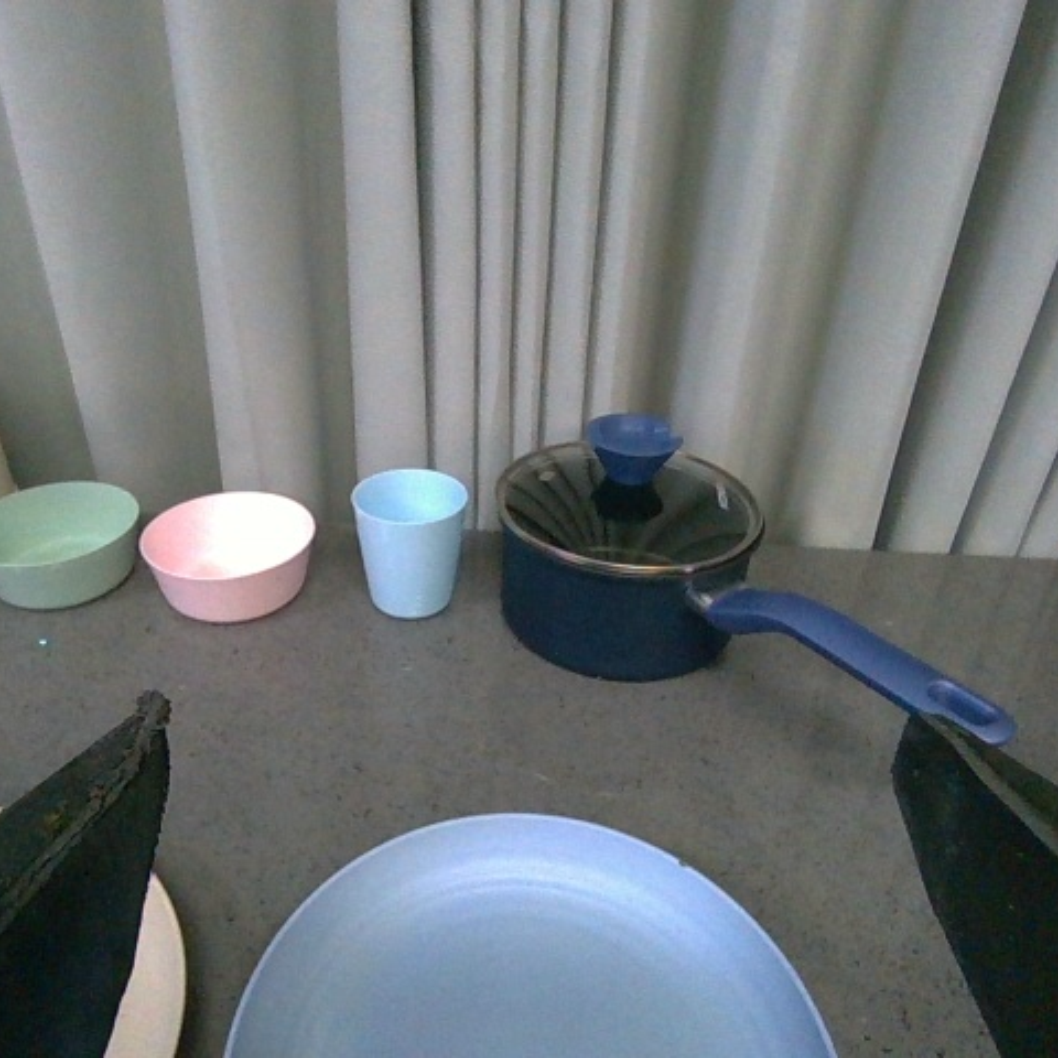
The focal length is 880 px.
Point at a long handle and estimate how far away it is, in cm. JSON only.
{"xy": [836, 638], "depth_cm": 42.6}
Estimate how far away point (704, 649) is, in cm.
53.8
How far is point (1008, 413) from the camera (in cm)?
62.5
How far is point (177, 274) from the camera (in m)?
0.637
